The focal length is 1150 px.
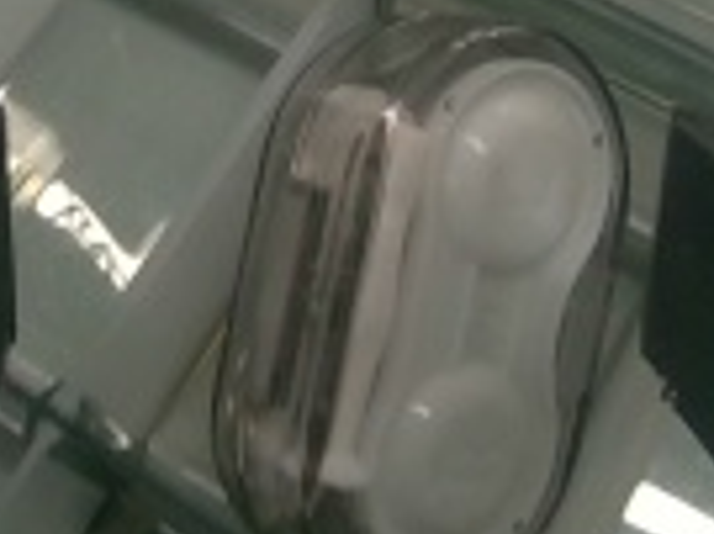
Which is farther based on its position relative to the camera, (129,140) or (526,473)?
(129,140)

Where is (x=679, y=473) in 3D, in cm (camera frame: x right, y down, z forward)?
(3.9, 2.5, 14.9)

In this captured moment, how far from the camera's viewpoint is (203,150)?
16.1 centimetres

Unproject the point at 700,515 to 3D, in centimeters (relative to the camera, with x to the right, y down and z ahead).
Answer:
(4.1, 3.0, 14.8)

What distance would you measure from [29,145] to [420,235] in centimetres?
6.9

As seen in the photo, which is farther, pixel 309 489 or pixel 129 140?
pixel 129 140

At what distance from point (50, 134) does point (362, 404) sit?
0.069 metres

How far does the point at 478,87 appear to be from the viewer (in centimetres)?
11.8

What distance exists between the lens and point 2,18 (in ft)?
0.535

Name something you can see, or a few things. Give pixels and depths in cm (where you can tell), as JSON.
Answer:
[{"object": "small white case", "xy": [431, 298], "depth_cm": 12.1}, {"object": "divider", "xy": [214, 198]}]

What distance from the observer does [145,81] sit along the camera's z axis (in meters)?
0.163

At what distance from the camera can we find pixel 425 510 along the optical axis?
0.123 m

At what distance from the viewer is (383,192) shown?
115 millimetres

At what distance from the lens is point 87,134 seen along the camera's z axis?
0.525ft

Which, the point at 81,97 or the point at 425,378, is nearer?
the point at 425,378

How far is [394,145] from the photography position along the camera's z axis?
0.374ft

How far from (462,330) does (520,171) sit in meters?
0.018
